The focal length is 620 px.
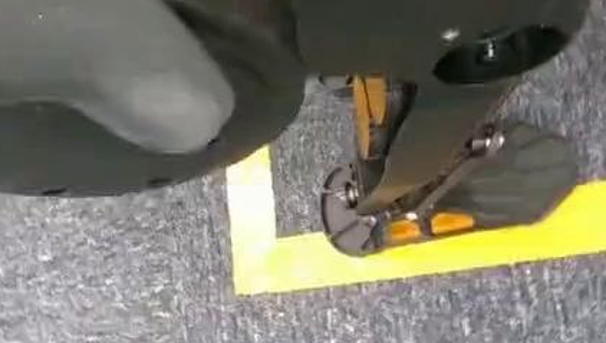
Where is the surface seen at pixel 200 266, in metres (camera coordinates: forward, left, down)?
(0.801, 0.136, 0.125)

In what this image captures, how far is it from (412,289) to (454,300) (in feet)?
0.145

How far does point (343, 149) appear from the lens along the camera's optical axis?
74.0cm

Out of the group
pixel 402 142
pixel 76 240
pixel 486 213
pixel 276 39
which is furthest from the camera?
pixel 76 240

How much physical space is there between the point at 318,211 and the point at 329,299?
0.338ft

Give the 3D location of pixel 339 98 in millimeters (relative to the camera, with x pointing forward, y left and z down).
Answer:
(755, -40, -84)

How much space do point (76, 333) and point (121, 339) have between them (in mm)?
94

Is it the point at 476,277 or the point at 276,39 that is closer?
the point at 276,39

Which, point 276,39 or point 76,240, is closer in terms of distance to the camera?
point 276,39

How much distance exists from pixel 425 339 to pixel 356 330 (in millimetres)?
77

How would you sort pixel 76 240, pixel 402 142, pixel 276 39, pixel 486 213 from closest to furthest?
1. pixel 276 39
2. pixel 402 142
3. pixel 486 213
4. pixel 76 240

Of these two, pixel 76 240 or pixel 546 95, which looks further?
pixel 76 240

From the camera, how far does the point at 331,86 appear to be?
2.424ft

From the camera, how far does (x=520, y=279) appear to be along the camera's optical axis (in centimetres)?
62.1

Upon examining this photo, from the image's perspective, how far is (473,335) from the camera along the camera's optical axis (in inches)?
24.80

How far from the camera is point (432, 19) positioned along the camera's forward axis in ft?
0.760

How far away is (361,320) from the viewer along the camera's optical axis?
2.258 feet

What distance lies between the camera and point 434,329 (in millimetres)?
649

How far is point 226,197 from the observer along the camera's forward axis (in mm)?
803

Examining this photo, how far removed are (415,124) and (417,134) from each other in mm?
17

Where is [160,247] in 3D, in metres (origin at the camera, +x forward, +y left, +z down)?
(0.838, 0.198, 0.105)

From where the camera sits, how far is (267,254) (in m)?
0.758

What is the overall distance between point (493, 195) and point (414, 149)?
0.246 meters
